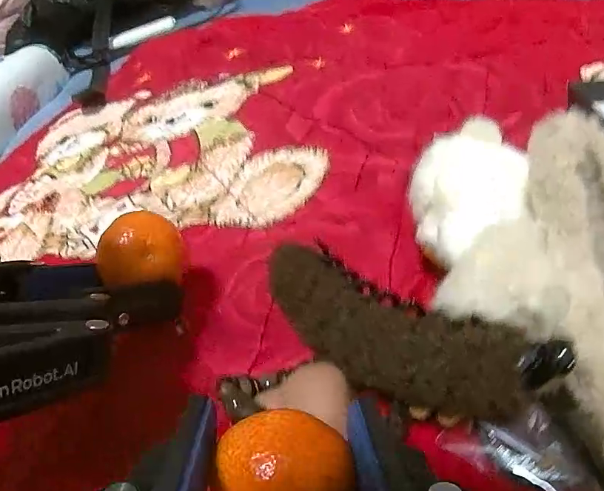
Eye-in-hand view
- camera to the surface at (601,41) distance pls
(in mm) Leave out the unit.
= 355
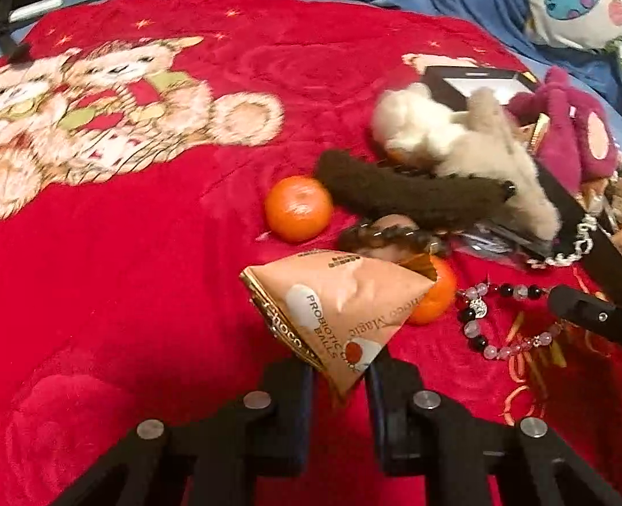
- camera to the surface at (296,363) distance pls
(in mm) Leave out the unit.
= 96
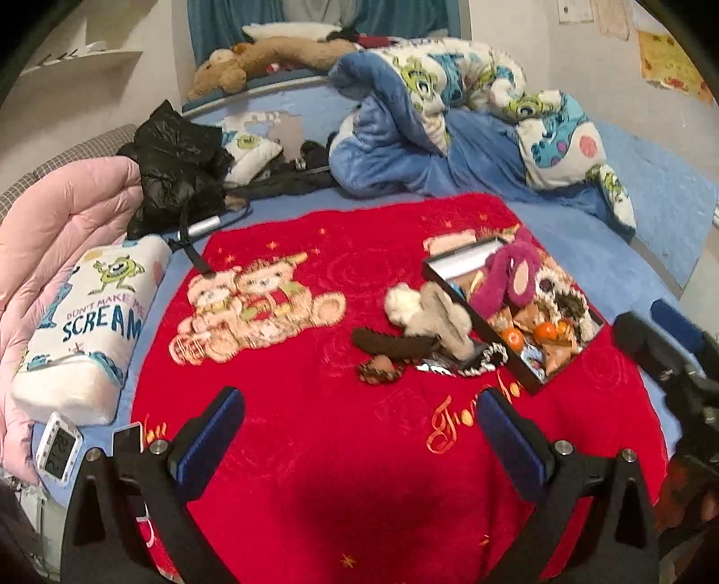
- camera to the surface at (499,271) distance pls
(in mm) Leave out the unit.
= 427
